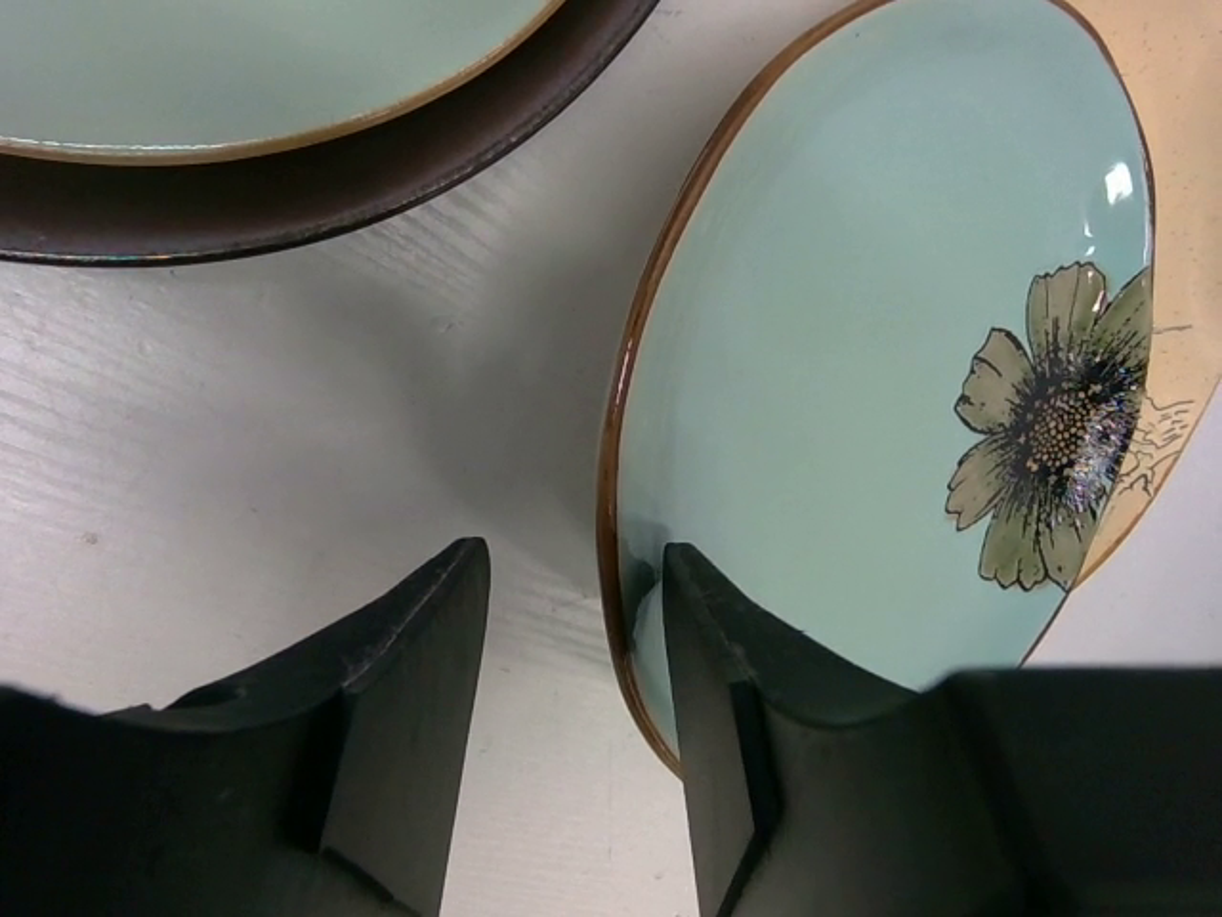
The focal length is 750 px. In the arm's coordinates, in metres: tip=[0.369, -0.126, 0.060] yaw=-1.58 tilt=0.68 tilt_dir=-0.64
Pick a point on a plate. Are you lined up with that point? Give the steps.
Plate: at (128, 81)
Spot straight below the gripper: (509, 488)
Offset right in the picture ≈ -0.065 m
Offset up in the picture ≈ 0.083 m
Picture right, in the arm's axes = (cos(yaw), sin(yaw)) = (cos(-1.58), sin(-1.58)) = (-0.009, -1.000)
Picture up, in the arm's axes = (-sin(yaw), cos(yaw)) = (1.000, -0.009)
Move = offset right × picture right + offset up × picture up = -0.065 × (-0.009, -1.000) + 0.083 × (1.000, -0.009) = (0.084, 0.064) m
Target = tip + move = (0.369, -0.126) + (0.084, 0.064) = (0.453, -0.062) m
Length of the move = √(0.084² + 0.064²) = 0.106 m
Lined up (within 0.02 m)? 0.106 ≥ 0.02, so no
